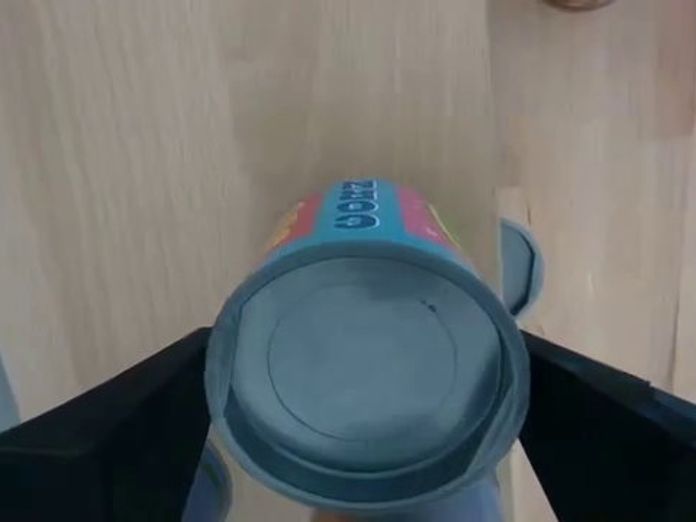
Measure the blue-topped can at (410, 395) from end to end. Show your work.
True size ~ 5.9 cm
Edges: (255, 274), (496, 462)
Apparent size = sqrt((496 - 255)**2 + (462 - 274)**2) = 306 px
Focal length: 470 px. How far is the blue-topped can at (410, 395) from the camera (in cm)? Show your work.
Distance from the camera = focal length * true size / apparent size = 470 * 5.9 / 306 = 9.1 cm
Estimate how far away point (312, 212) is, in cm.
10.8
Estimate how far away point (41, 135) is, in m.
0.160
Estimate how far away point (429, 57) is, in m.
0.137
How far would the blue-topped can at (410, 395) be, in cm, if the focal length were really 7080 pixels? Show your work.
Distance from the camera = focal length * true size / apparent size = 7080 * 5.9 / 306 = 136.5 cm
